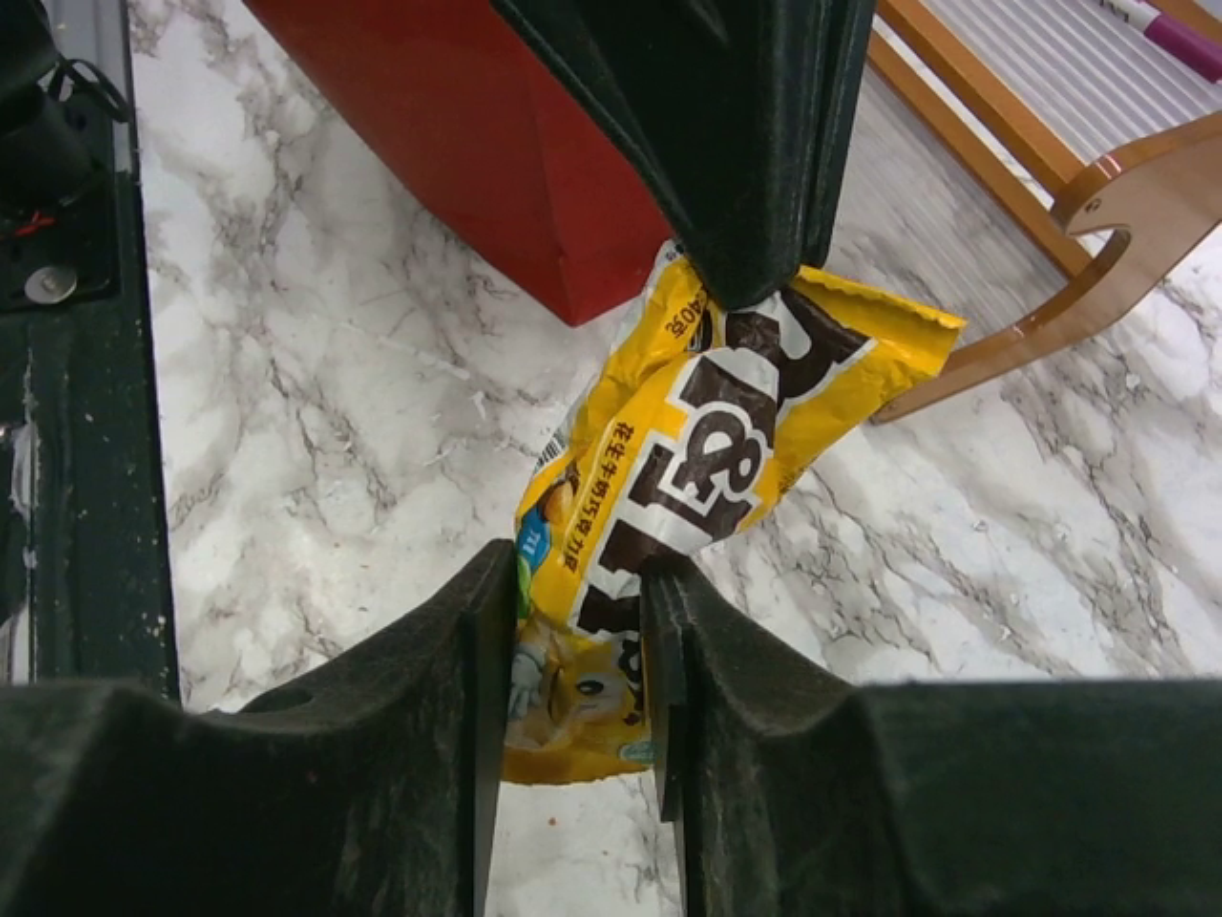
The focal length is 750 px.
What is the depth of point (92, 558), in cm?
38.5
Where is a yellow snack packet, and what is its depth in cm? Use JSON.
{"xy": [707, 411], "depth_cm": 11.5}
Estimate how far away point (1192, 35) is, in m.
0.34
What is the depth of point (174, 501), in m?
0.40
